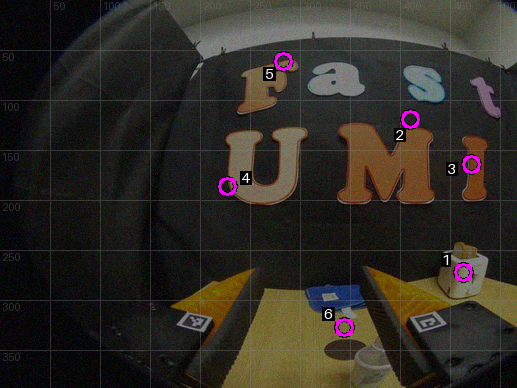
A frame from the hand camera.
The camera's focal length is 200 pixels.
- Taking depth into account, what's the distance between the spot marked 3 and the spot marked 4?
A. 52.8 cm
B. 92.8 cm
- B
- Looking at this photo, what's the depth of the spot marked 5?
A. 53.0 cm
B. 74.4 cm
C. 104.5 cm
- B
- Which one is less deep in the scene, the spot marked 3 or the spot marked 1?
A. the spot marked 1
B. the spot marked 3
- A
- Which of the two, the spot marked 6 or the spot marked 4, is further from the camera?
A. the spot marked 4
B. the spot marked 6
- A
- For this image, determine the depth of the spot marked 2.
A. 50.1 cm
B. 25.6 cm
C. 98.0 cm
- A
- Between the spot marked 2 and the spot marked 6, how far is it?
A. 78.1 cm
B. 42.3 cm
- A
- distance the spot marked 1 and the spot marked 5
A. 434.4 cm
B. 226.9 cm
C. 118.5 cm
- C
